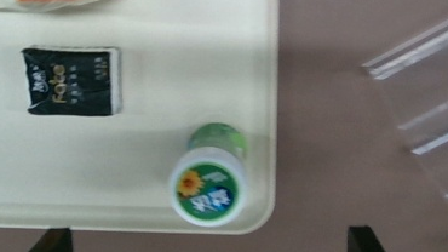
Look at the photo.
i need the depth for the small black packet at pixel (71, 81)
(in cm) It's 36.9 cm away.
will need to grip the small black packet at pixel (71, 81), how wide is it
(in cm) 7.2 cm wide.
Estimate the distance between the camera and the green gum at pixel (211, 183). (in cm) Maybe 32.5 cm.
